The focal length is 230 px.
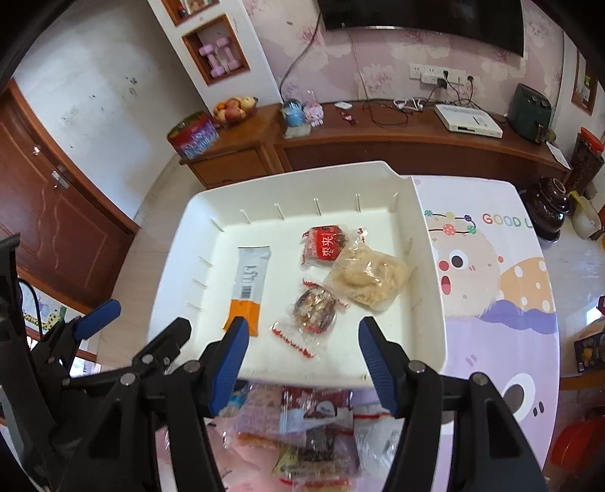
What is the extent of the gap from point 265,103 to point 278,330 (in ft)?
4.14

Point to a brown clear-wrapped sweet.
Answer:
(316, 309)

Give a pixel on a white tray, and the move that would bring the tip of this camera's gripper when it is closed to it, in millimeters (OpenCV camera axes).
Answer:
[431, 303], offset (112, 1, 49)

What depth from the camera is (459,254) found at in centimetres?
25.9

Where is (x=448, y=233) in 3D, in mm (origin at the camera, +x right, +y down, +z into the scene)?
(204, -38, 277)

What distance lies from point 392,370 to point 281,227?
0.986 ft

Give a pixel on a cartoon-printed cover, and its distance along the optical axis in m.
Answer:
(492, 273), 0.232 m

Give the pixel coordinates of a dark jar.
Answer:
(548, 208)

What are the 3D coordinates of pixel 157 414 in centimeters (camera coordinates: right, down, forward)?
(-5.6, 5.9, 6.0)

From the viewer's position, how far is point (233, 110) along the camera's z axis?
92.5cm

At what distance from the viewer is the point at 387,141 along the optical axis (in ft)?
2.92

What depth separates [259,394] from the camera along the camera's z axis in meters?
0.21

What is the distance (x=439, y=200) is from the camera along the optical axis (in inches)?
11.96

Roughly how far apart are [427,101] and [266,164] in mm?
959

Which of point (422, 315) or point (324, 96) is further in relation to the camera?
point (324, 96)

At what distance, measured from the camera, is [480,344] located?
201 mm

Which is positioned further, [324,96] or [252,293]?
[324,96]

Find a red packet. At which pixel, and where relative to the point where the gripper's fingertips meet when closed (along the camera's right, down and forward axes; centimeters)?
(325, 246), offset (2.7, -5.4, 15.5)

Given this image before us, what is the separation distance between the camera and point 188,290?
300 millimetres

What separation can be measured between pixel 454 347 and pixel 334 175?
25.5 cm

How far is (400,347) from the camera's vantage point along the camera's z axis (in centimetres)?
8.8

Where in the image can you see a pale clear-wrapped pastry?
(369,278)

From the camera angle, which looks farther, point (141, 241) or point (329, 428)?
point (141, 241)
